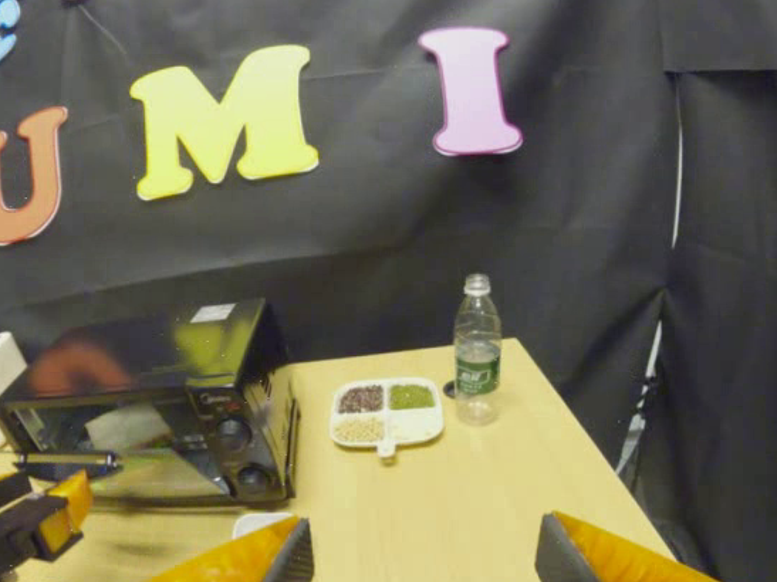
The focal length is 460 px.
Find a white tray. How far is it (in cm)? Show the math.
Location: (411, 425)
Edges: (328, 418), (442, 418)
Size in pixels = 442 - 328 = 114 px
Real size ≈ 15.9 cm
Depth = focal length · real size / size in pixels = 460 · 15.9 / 114 = 64.2 cm
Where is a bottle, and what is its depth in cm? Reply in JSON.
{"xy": [475, 325], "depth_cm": 55.8}
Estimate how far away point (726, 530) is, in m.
0.705
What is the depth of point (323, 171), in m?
0.735
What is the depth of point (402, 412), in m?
0.637
